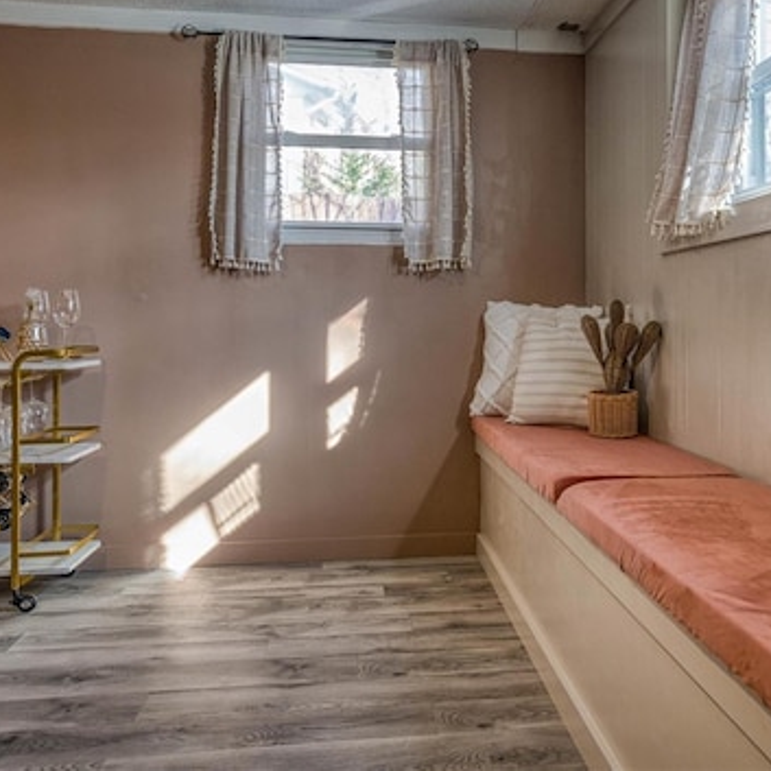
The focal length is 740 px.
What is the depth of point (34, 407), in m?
2.857
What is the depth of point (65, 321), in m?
2.922
